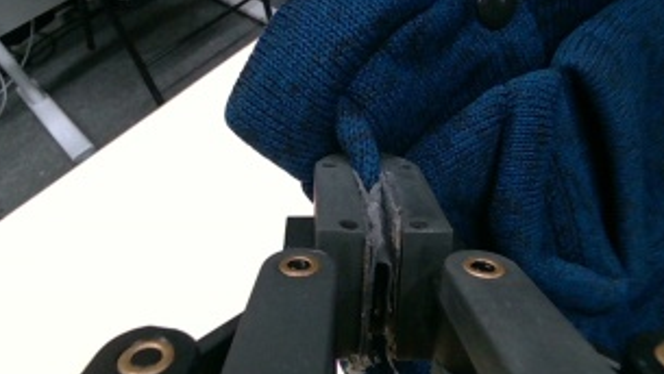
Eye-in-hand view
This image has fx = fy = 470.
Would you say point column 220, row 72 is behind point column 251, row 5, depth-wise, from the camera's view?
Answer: no
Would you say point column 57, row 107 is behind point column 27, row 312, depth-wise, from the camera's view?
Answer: yes
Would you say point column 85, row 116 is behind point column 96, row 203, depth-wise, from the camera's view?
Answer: yes
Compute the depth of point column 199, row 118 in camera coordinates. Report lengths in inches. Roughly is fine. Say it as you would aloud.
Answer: sixteen inches
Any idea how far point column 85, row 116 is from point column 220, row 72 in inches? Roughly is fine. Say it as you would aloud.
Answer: fifty inches
